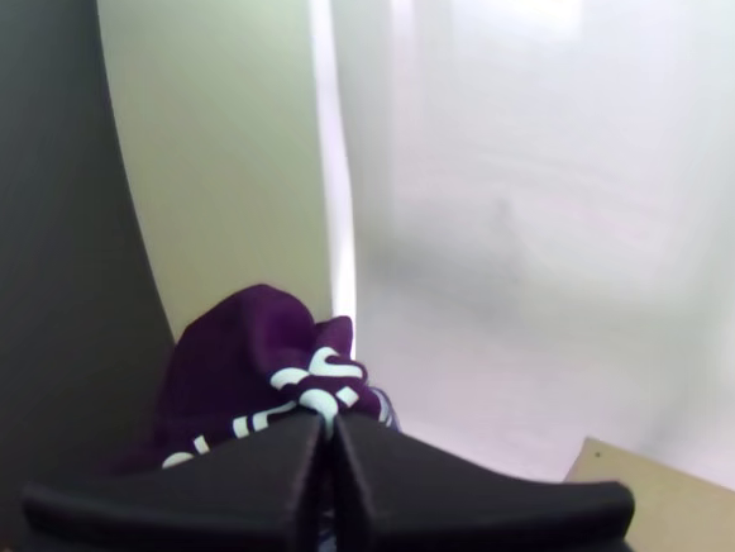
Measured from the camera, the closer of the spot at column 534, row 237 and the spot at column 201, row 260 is the spot at column 534, row 237.
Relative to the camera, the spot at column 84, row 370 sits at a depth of 83.8 centimeters.
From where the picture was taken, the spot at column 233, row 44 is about 56.7 centimeters away.
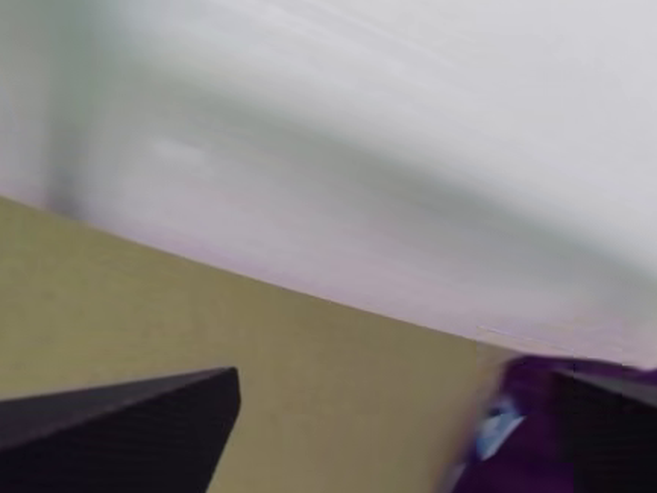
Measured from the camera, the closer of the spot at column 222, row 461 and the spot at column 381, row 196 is the spot at column 222, row 461.
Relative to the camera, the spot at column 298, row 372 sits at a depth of 48.0 centimeters.
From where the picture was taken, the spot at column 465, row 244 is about 58.7 centimeters away.
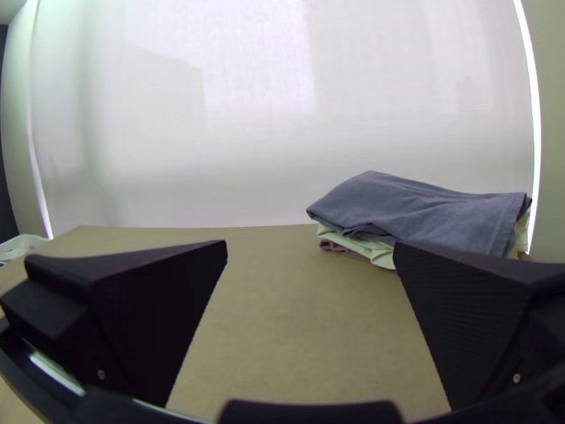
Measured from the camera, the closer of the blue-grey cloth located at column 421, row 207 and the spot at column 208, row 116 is the blue-grey cloth located at column 421, row 207.
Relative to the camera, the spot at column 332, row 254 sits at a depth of 43.0 centimeters.
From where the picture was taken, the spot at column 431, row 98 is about 51.9 centimeters away.
